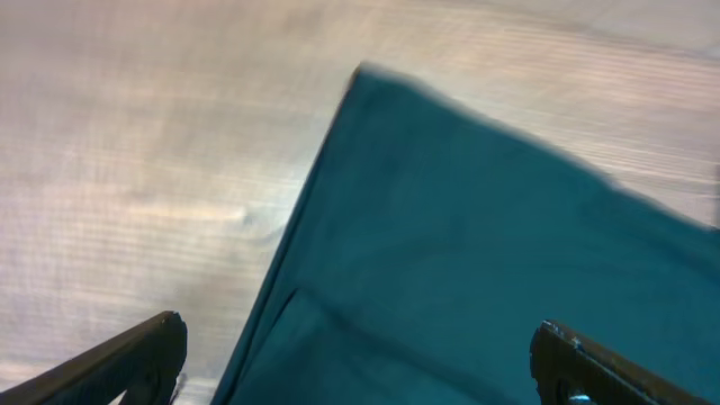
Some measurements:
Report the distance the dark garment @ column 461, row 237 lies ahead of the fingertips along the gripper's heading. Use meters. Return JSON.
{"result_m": 0.191}
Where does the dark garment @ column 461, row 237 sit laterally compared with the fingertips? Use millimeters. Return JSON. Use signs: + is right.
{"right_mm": 84}
